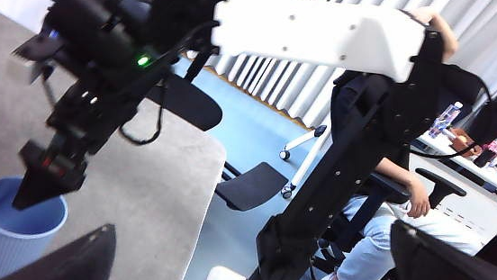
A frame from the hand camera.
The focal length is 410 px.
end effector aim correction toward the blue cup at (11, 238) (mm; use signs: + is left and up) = [230, -142]
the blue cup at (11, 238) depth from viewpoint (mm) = 391
